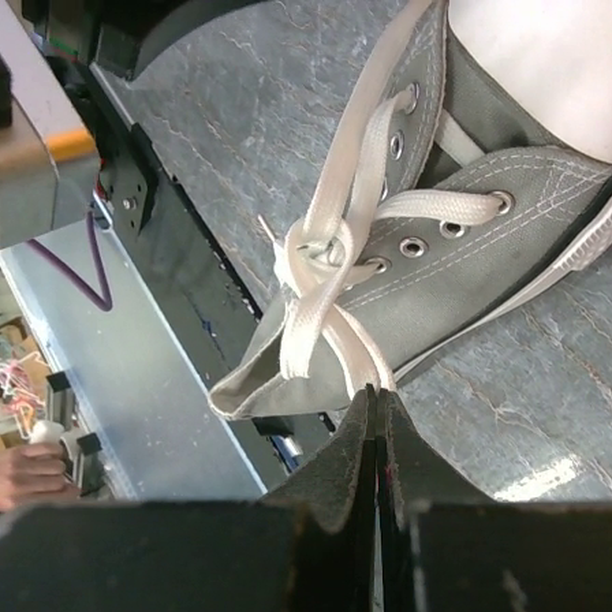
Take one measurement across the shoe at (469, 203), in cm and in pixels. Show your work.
True size ≈ 9.0 cm
Endpoints: (337, 135), (587, 264)
Size in pixels = √((587 - 337)² + (264 - 135)²) = 281 px
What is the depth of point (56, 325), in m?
0.744
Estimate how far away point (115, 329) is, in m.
0.568
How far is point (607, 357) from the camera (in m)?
0.195
